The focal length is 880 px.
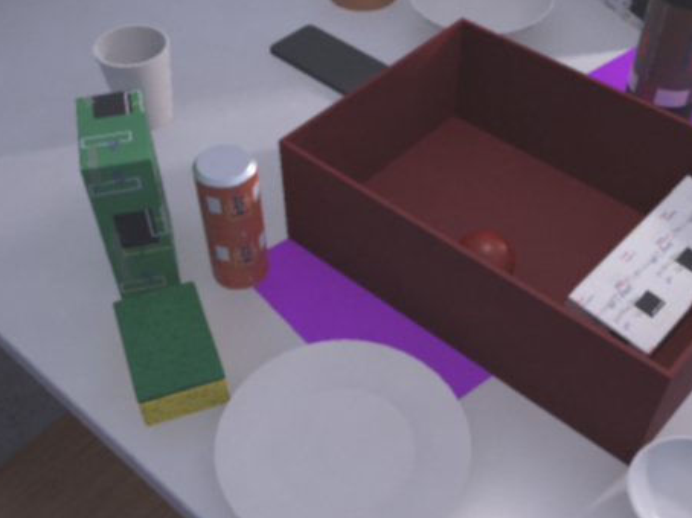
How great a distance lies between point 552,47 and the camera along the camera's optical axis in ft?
3.526

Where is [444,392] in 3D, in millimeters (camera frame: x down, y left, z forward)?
(109, -80, 714)

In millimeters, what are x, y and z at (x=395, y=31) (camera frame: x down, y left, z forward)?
(-280, -61, 1104)

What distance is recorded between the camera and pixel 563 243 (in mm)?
845

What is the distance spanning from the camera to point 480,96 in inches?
36.93

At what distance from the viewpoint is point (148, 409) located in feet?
2.281

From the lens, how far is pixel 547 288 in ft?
2.642

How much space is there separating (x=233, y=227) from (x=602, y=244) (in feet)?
1.158

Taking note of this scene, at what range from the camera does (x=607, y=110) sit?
2.731ft

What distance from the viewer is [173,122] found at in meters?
0.986

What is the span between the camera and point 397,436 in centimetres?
69.7

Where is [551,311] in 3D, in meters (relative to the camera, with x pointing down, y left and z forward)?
(0.038, -0.150, 0.642)

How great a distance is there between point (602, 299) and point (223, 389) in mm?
310

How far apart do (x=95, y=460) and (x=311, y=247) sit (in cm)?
111.9

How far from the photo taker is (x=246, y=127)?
0.979m
